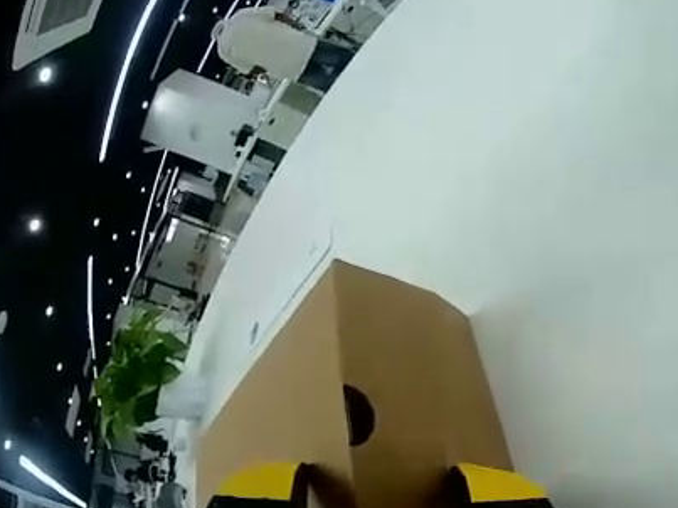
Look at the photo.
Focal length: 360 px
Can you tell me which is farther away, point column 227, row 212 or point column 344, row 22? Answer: Point column 227, row 212.
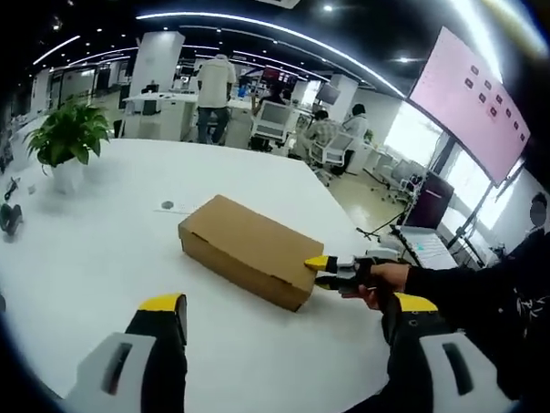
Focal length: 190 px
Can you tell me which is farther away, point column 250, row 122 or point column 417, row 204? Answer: Point column 250, row 122.
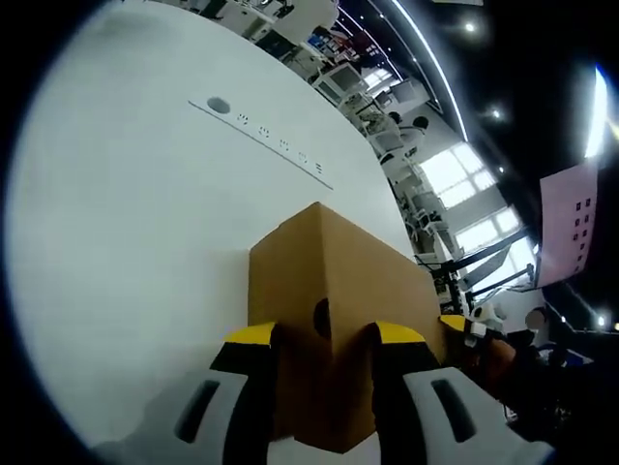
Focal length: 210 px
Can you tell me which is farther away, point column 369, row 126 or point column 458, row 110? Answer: Point column 458, row 110.
